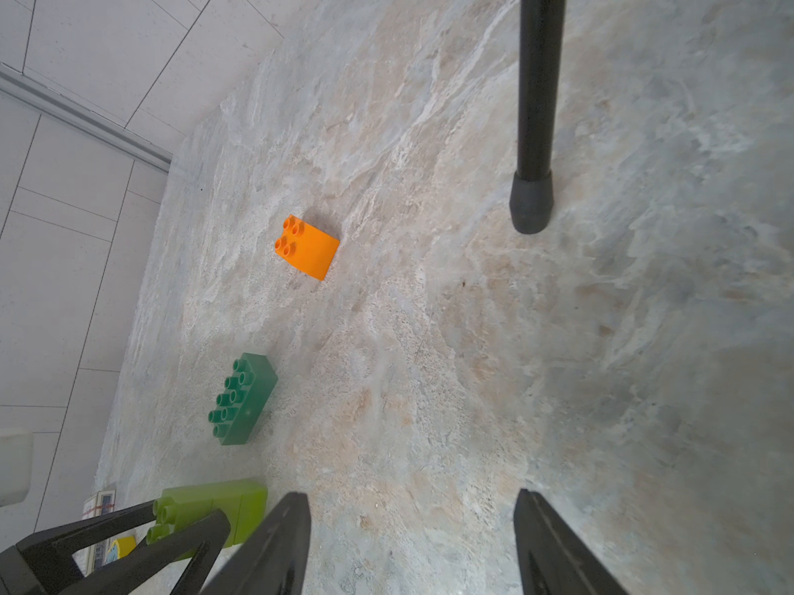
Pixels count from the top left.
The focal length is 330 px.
the dark green brick offset from fingertips along pointing direction: 14.2 cm.
alignment offset from the gripper axis to the green block: Left: 13.0 cm, then down: 11.9 cm.
TCP approach offset of the green block: 8.3 cm.
side shift to align with the dark green brick: Left: 13.2 cm.
